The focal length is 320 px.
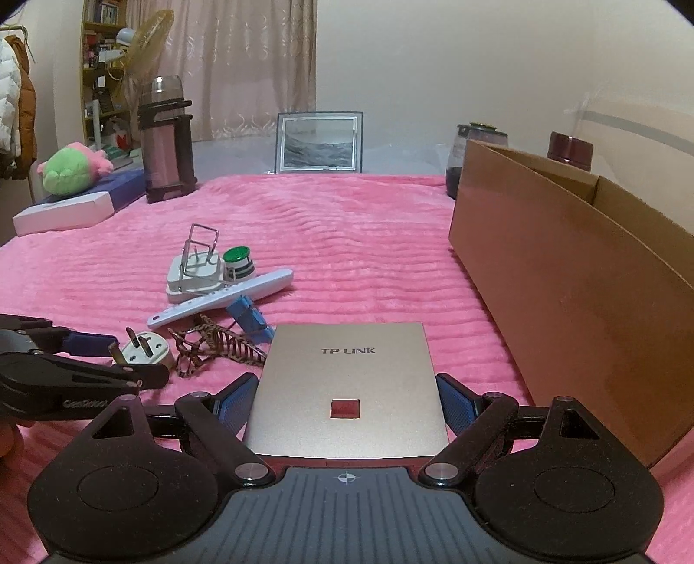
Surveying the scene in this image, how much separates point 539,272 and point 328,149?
0.672 meters

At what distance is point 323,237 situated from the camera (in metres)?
0.402

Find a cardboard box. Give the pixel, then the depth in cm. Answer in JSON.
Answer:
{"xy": [577, 295], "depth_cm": 14.6}

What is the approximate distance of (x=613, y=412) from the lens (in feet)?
0.358

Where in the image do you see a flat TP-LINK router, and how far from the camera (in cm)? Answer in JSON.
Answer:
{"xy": [347, 386], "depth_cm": 13.2}

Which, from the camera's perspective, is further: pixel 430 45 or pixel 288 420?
pixel 430 45

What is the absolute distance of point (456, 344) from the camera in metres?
0.249

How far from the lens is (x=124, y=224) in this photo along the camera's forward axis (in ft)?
1.615

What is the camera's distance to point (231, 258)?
0.318 m

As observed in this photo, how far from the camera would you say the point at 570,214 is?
149mm

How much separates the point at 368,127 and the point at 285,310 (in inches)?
45.89

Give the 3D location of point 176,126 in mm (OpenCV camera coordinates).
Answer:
(-354, -365, 544)

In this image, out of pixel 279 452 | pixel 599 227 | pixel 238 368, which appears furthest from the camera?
pixel 238 368

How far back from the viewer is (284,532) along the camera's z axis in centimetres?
4.2

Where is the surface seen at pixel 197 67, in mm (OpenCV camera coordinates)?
(-956, -1503, 1531)

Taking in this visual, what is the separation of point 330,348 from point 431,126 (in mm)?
1333

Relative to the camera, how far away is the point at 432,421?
0.373 feet

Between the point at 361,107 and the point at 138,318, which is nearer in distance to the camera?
the point at 138,318

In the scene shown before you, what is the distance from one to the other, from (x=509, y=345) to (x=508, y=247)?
77mm
